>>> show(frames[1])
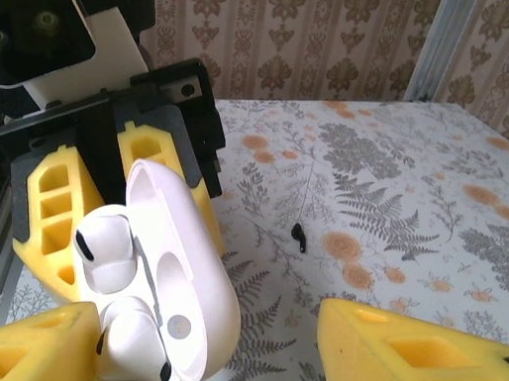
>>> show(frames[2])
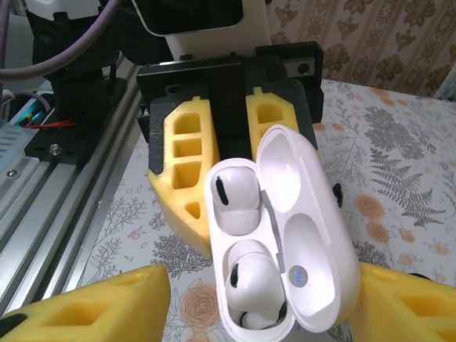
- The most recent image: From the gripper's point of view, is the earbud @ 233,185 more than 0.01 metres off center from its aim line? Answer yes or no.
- yes
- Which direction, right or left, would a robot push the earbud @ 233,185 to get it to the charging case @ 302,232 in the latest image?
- right
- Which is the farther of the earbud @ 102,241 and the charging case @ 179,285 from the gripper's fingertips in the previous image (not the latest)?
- the earbud
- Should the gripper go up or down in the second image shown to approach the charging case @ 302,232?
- up
